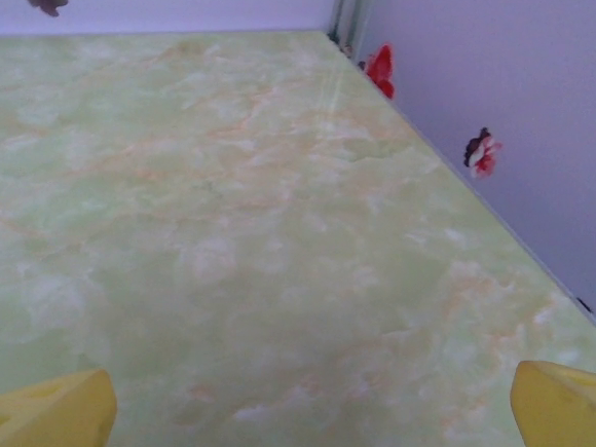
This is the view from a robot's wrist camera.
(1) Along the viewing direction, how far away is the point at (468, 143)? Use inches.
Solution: about 15.0in
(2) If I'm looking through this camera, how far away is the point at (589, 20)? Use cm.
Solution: about 26.8cm
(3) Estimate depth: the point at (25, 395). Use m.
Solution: about 0.079m
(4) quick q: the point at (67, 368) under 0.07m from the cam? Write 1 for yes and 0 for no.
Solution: 0
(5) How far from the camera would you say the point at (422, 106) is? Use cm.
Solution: about 42.7cm
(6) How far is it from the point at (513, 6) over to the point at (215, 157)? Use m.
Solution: about 0.263m
